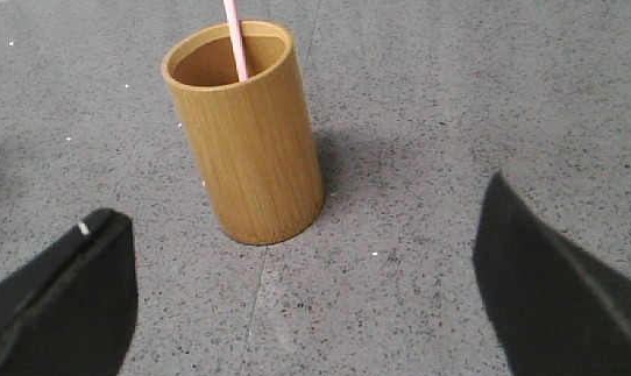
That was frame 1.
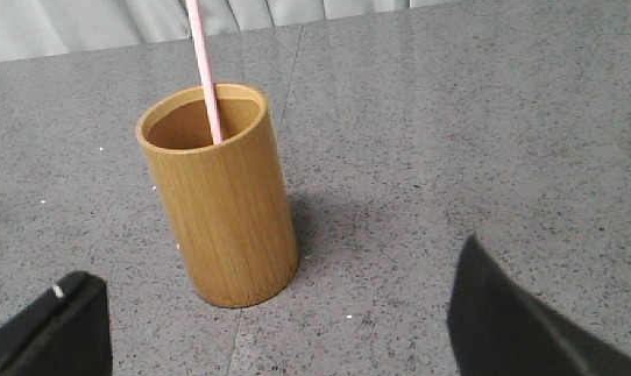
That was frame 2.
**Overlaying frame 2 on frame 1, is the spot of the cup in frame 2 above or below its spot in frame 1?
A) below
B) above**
A

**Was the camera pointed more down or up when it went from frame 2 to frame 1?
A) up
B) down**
B

